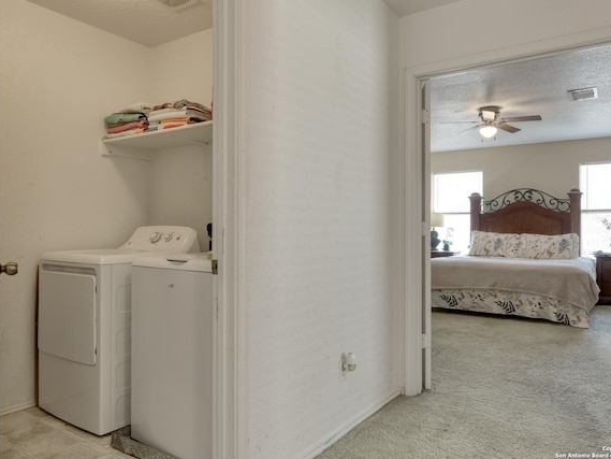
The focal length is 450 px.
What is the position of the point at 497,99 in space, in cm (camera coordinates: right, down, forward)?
(200, -135, 468)

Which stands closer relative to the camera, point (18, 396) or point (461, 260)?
point (18, 396)

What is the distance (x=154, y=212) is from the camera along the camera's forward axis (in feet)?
10.8

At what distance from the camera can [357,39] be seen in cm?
236

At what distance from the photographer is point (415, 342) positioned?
8.95 feet

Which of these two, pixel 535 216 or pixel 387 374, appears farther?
pixel 535 216

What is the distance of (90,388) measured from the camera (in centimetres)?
229

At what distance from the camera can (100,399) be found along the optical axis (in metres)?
2.25

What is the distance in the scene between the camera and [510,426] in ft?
7.58

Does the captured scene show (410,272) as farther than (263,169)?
Yes

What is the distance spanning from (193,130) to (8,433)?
73.2 inches

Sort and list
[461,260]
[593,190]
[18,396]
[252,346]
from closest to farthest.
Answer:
[252,346] < [18,396] < [461,260] < [593,190]

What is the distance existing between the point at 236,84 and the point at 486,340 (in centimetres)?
346

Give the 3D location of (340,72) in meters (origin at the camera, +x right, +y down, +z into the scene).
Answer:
(0.18, -0.78, 2.24)

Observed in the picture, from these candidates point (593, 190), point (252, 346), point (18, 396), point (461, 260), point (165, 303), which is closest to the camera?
point (252, 346)

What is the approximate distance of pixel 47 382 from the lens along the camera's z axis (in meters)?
2.54

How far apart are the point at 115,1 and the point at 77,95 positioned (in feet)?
2.12

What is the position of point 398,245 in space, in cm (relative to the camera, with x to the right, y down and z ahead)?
(57, 10, 272)

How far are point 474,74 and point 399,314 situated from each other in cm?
236

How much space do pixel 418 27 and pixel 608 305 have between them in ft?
17.1

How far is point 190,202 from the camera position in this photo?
10.1ft

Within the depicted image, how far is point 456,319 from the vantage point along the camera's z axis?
198 inches

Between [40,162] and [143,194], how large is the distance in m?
0.71
